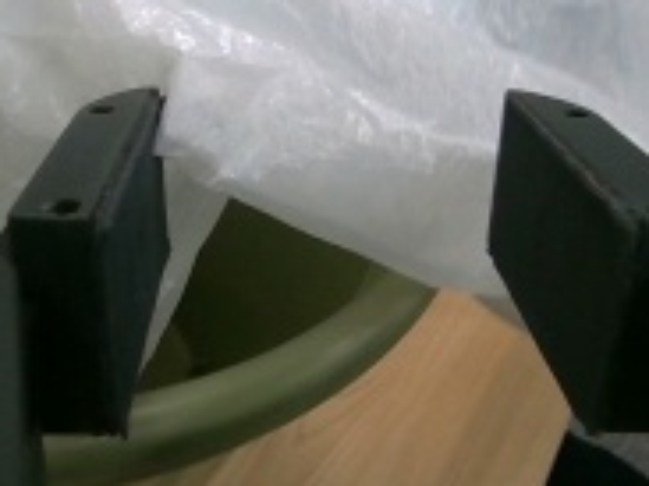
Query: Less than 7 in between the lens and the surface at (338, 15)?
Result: Yep.
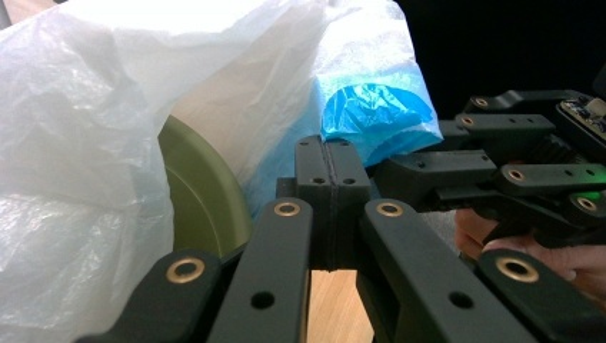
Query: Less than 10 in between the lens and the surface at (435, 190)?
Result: Yep.
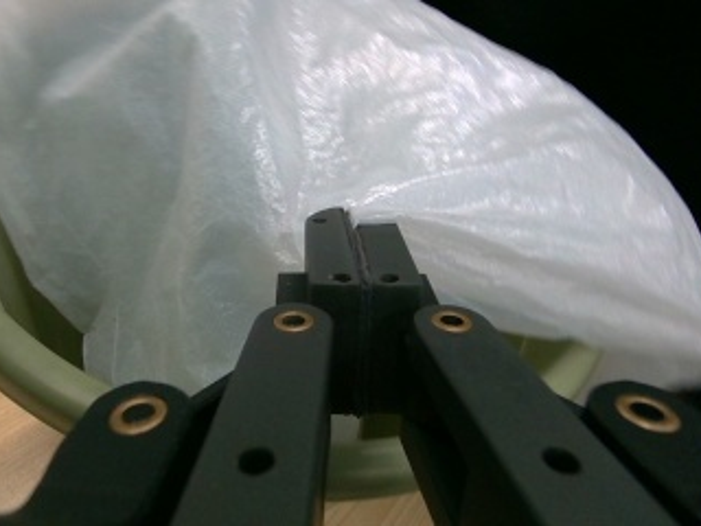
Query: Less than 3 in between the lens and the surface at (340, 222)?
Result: Nope.
